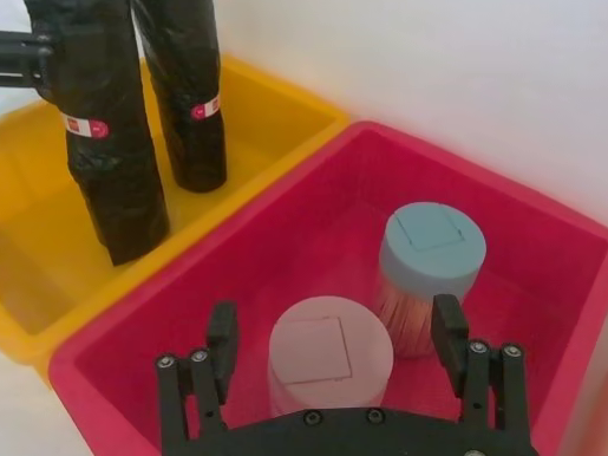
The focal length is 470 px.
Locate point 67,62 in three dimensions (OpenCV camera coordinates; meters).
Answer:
(-0.107, -0.075, 0.208)

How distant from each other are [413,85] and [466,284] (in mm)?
153

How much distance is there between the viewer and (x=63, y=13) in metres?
0.20

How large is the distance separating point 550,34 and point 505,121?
5.7cm

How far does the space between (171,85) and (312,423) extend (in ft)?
0.80

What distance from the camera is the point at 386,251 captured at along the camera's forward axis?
0.23m

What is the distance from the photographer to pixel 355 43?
0.32m

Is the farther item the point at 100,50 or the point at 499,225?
the point at 499,225

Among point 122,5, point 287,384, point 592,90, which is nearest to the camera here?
point 287,384

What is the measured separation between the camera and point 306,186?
0.28 m

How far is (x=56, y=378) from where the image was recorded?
18.6 centimetres

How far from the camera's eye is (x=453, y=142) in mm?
313

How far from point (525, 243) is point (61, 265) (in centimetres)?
29.8

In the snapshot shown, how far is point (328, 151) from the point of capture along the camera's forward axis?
11.67 inches

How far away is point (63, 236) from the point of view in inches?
12.72

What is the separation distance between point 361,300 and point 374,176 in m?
0.09

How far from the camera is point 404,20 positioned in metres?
0.29

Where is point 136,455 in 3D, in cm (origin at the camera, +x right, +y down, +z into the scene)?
(-6.0, 8.1, 16.8)

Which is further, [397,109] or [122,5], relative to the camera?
[397,109]

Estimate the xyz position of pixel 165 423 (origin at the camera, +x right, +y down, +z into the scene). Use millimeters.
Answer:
(-38, 54, 130)

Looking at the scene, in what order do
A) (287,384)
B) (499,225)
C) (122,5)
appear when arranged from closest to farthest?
1. (287,384)
2. (122,5)
3. (499,225)

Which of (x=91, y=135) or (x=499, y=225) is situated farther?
(x=499, y=225)

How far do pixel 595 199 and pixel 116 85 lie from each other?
27.4 cm
